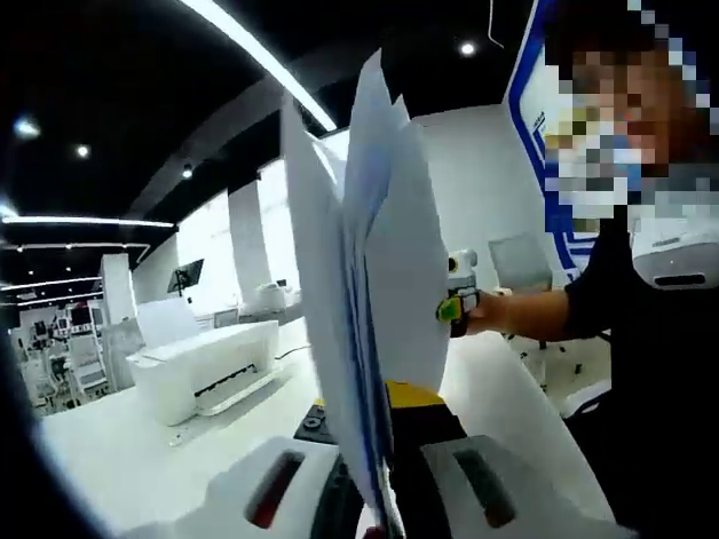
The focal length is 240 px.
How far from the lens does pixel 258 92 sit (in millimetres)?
1749

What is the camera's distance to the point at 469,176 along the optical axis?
2.179 metres

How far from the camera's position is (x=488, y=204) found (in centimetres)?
213.2

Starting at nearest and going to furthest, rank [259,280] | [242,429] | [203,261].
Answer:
[242,429] < [203,261] < [259,280]

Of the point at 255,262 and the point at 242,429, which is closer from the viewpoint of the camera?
the point at 242,429

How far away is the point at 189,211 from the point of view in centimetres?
356.9

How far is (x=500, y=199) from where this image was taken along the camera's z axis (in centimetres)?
208.4

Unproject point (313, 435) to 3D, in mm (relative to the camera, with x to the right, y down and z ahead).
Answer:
(-16, 55, 65)

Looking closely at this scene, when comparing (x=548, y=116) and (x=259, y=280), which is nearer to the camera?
(x=548, y=116)

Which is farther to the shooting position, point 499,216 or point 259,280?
point 259,280

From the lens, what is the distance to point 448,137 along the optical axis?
2227 mm

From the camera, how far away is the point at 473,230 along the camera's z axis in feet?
7.213

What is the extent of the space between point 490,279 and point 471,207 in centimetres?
75.6

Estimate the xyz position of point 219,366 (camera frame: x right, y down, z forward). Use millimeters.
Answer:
(-340, 231, 474)

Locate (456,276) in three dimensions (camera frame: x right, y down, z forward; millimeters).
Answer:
(158, 11, 373)

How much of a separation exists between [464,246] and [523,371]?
211.5 cm

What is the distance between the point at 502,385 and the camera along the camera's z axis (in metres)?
0.297

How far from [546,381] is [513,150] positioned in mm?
2269

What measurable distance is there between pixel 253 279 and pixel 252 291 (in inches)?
6.32

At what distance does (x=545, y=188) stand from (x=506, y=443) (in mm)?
2484

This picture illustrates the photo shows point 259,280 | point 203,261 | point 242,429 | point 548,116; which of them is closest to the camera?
point 242,429

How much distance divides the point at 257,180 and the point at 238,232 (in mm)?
789

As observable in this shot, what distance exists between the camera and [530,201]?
1.966 metres
